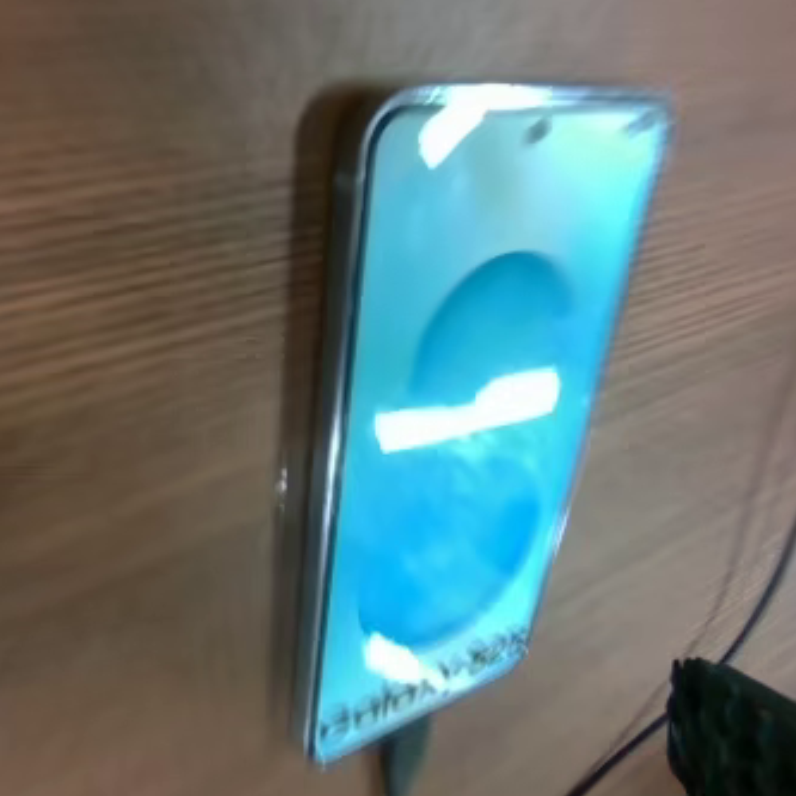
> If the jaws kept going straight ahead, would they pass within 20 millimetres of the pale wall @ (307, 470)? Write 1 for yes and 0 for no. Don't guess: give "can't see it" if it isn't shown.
can't see it
